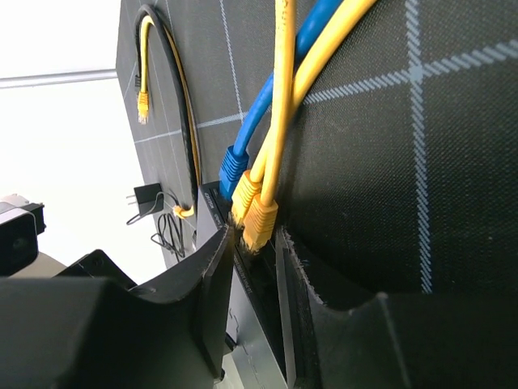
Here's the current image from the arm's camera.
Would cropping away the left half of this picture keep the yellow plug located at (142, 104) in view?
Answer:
No
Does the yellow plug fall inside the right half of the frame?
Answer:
No
